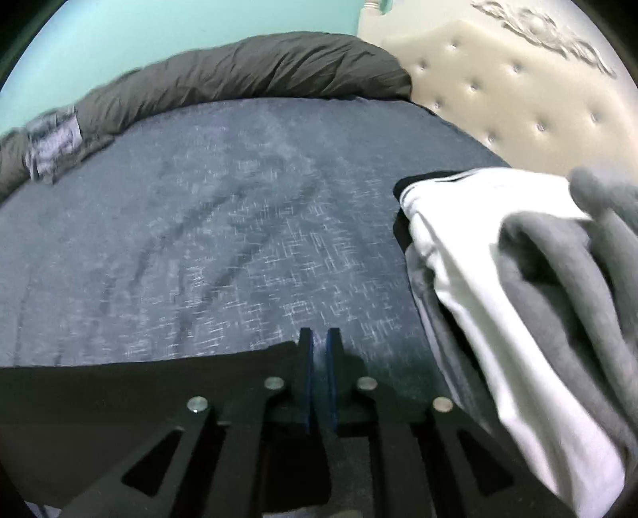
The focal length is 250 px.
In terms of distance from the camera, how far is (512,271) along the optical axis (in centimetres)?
8.6

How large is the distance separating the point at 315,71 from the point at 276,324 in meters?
0.626

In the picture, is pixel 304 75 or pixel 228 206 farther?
pixel 304 75

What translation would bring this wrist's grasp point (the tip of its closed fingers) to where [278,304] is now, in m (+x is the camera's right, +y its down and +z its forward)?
(-0.034, -0.011, 0.065)

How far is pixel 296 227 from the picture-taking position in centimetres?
24.9

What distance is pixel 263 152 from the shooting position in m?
0.342

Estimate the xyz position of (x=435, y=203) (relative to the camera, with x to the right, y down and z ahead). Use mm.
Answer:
(84, -50, 157)

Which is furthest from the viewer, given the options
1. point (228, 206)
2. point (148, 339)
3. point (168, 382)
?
point (228, 206)

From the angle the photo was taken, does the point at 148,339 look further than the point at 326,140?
No

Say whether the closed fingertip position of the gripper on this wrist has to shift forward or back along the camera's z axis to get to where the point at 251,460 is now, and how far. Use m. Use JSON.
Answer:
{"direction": "back", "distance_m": 0.083}

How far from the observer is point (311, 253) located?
229 mm

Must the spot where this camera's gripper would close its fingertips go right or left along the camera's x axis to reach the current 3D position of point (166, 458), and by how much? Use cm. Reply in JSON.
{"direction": "left", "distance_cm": 4.6}

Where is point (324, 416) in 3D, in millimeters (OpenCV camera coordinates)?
(3, 95, 142)

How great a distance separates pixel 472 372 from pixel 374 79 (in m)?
0.707

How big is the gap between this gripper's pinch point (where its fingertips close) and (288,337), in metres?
0.056

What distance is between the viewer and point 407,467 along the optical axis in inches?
1.72

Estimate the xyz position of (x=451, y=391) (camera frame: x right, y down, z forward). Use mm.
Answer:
(101, 90, 152)

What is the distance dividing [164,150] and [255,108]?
23.5cm

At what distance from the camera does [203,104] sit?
0.455m

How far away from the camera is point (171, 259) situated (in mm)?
207

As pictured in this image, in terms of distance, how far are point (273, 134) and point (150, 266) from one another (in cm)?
31.4

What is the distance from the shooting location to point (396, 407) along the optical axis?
0.068m

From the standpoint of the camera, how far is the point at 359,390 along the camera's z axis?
78 millimetres

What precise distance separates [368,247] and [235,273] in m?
0.131

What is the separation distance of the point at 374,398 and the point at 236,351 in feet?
0.406

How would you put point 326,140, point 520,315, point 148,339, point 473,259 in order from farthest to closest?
1. point 326,140
2. point 148,339
3. point 473,259
4. point 520,315
